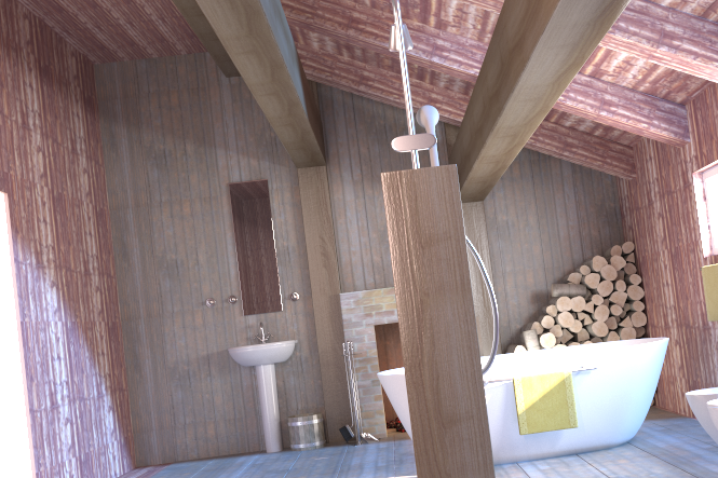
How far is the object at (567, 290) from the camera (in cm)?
832.4
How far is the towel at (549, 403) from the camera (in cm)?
590.1
